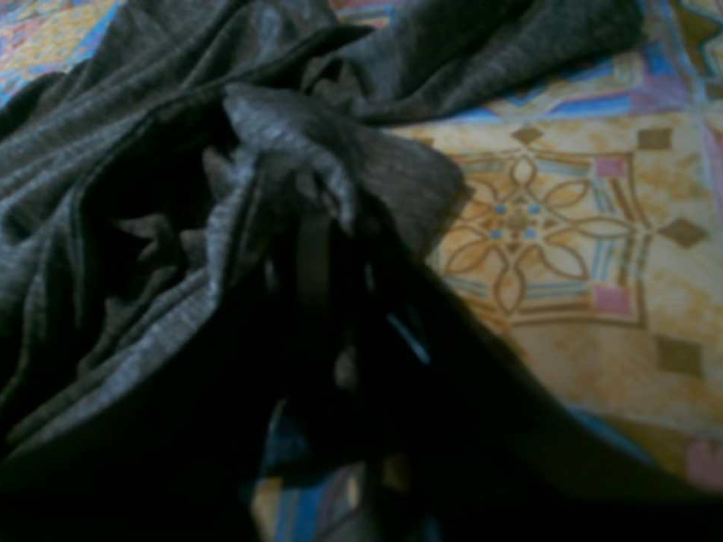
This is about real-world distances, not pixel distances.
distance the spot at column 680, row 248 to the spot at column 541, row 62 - 8.7 cm
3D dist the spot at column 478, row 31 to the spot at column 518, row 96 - 3.5 cm
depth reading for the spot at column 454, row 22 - 16.7 cm
